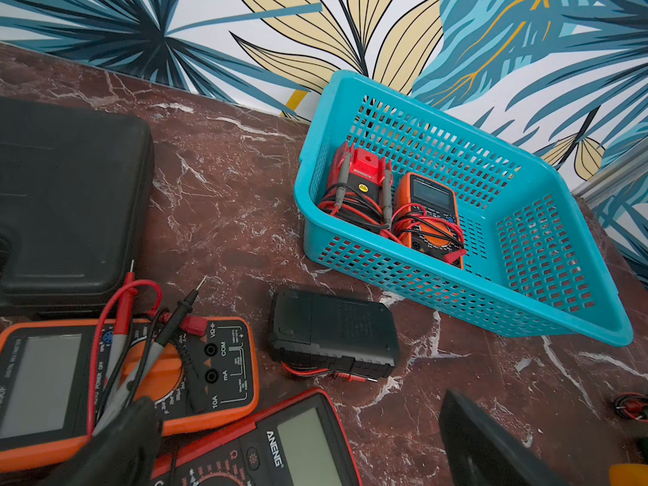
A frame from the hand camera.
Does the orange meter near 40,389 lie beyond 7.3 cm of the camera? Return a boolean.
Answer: true
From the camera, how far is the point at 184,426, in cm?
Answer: 19.7 cm
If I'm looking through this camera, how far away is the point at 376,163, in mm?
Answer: 399 mm
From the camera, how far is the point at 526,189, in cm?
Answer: 46.7 cm
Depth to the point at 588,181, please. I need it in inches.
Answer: 27.6 in
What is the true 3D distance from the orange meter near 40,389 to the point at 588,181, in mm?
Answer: 950 mm
